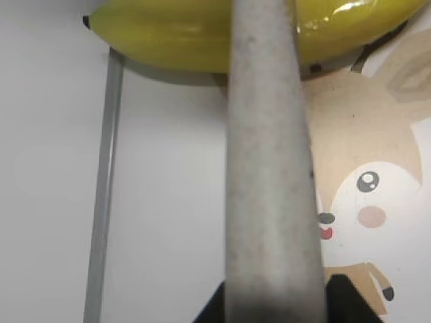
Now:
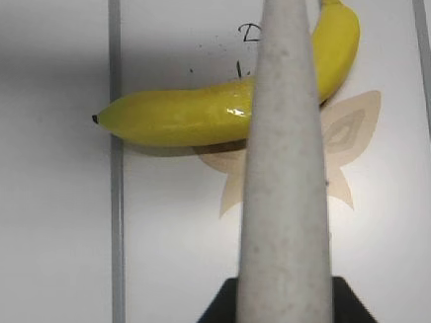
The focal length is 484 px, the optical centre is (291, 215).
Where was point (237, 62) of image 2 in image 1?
out of view
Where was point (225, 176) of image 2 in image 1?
hidden
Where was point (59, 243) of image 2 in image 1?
[31, 179]
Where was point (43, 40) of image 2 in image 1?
out of view
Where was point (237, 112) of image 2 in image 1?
hidden
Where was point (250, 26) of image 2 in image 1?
out of view
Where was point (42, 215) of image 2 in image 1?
[13, 141]
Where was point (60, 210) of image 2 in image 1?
[36, 137]
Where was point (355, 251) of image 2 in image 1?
[415, 242]
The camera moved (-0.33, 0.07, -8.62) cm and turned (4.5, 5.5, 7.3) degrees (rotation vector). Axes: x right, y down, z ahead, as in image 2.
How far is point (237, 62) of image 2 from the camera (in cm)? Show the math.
In image 1: out of view, so can't triangulate
Depth ≈ 34.0 cm
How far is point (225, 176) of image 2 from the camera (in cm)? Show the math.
In image 1: hidden, so can't triangulate
Depth ≈ 32.5 cm
